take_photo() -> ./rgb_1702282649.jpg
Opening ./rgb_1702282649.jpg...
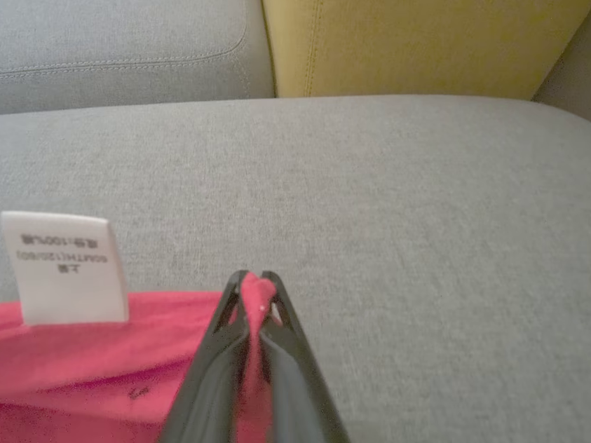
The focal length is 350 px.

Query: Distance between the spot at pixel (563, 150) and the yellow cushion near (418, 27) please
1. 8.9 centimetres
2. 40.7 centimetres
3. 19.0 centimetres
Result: 3. 19.0 centimetres
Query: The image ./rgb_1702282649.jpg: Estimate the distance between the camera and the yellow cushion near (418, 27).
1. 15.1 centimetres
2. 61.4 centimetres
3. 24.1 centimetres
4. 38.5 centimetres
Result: 4. 38.5 centimetres
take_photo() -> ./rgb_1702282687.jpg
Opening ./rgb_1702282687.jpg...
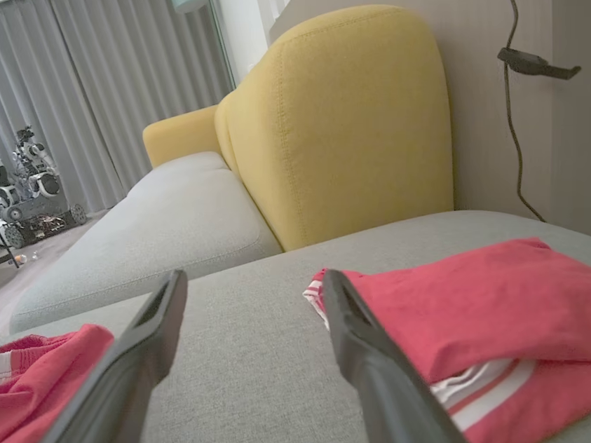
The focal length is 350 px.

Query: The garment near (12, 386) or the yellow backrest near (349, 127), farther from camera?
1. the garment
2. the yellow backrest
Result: 2. the yellow backrest
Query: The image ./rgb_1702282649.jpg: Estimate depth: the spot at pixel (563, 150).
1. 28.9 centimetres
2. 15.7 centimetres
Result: 1. 28.9 centimetres
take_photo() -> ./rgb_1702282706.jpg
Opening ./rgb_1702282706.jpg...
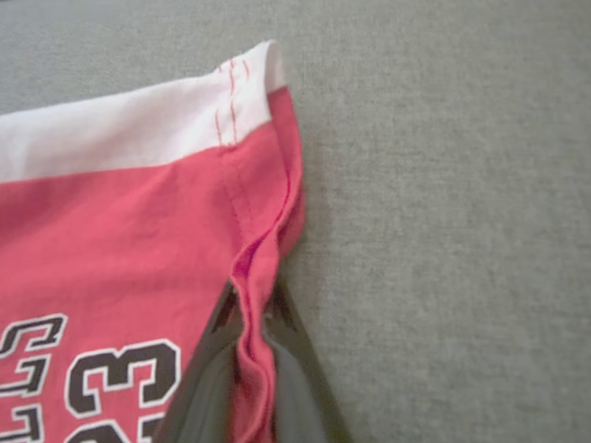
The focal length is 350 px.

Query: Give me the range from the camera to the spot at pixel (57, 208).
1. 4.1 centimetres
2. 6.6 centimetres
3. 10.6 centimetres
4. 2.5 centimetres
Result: 3. 10.6 centimetres
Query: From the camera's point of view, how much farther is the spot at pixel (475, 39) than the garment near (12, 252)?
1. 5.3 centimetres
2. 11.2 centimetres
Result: 1. 5.3 centimetres
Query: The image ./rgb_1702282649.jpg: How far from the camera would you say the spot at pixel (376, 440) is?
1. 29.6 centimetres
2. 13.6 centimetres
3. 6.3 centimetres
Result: 2. 13.6 centimetres
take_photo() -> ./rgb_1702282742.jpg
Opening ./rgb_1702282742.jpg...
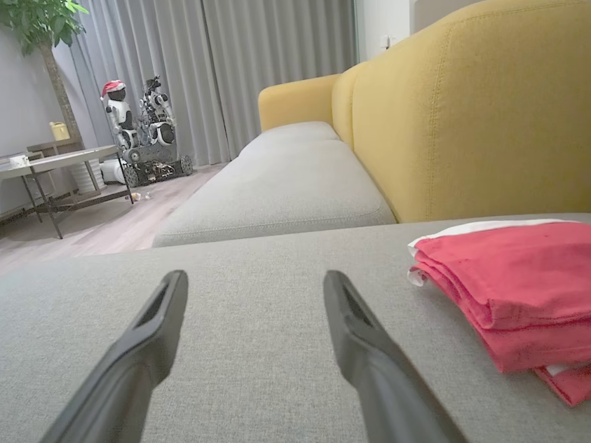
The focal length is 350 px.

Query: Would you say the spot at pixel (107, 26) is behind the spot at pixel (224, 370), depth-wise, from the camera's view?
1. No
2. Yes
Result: 2. Yes
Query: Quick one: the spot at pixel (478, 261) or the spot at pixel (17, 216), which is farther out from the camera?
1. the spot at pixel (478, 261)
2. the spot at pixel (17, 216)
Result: 2. the spot at pixel (17, 216)
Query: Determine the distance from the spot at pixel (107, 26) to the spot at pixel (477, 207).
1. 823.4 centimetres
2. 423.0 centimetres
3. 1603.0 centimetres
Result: 2. 423.0 centimetres
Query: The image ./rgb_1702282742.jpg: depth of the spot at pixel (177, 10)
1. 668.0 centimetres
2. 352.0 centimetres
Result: 2. 352.0 centimetres
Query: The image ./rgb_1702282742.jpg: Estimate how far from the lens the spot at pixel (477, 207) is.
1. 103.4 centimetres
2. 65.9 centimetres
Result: 2. 65.9 centimetres
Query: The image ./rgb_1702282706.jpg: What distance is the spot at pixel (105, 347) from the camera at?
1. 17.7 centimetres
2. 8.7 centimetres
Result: 2. 8.7 centimetres
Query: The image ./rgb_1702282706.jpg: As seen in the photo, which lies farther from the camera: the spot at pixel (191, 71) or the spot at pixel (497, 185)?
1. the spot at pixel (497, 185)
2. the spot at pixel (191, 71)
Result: 2. the spot at pixel (191, 71)
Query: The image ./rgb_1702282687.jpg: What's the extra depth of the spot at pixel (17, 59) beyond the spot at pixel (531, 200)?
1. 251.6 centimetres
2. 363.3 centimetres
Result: 1. 251.6 centimetres
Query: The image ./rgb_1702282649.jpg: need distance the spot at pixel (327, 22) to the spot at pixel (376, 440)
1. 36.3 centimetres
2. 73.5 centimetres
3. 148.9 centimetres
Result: 1. 36.3 centimetres
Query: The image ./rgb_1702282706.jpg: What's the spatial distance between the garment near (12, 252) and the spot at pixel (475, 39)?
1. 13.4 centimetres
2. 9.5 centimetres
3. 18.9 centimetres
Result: 3. 18.9 centimetres
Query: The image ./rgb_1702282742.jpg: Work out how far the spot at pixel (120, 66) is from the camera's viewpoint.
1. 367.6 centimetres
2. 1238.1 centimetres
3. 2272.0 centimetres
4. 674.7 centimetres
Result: 1. 367.6 centimetres
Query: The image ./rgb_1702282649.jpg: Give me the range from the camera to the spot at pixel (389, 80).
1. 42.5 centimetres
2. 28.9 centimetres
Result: 1. 42.5 centimetres
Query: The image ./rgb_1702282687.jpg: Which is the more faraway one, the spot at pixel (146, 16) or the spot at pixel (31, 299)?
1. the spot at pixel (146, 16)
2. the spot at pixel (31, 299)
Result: 1. the spot at pixel (146, 16)
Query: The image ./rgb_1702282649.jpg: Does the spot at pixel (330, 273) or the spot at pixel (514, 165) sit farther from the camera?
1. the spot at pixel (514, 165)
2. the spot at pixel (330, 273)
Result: 1. the spot at pixel (514, 165)
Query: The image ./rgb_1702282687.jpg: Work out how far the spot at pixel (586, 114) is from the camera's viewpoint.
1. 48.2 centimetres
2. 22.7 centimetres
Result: 1. 48.2 centimetres
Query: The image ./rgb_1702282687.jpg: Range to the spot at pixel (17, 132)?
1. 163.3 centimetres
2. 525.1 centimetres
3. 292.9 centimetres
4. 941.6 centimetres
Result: 3. 292.9 centimetres
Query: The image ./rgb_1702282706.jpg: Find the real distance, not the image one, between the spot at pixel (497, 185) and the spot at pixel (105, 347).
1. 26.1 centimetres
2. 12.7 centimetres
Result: 2. 12.7 centimetres
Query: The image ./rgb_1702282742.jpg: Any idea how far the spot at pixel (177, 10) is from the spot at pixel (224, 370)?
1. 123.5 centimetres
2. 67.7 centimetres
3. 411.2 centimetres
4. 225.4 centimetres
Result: 3. 411.2 centimetres
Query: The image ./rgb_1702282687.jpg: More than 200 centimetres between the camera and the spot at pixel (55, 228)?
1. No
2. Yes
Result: 2. Yes
